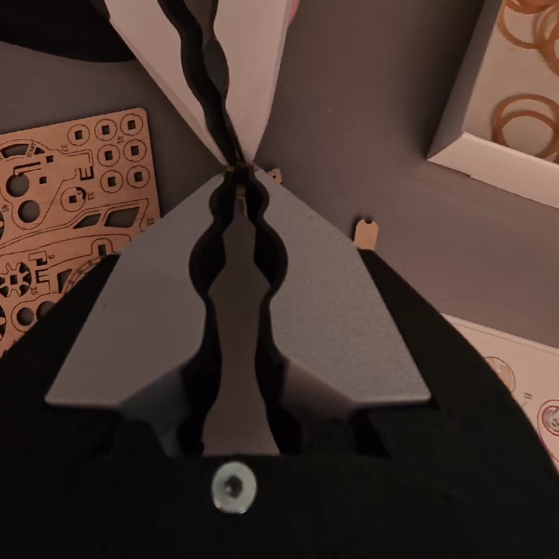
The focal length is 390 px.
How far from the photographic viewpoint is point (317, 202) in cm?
16.4

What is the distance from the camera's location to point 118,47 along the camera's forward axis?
0.152 m

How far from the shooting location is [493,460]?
2.56 inches

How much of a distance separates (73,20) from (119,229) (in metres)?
0.094

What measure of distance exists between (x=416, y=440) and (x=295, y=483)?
21 millimetres

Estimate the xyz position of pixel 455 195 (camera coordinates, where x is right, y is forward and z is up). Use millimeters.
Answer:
(71, 165, 37)

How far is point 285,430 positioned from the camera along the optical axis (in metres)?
0.168

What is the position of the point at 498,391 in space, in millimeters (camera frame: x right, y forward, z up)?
(36, 74, -18)

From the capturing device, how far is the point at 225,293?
0.542 feet

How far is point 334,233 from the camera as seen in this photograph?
10.7 cm

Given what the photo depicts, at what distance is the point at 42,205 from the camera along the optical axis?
160mm

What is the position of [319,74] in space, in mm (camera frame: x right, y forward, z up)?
(17, 161, 92)

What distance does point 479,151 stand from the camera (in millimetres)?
138

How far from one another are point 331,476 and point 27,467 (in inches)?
1.68

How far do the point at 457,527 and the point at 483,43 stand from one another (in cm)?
15.2

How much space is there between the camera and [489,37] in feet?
0.430
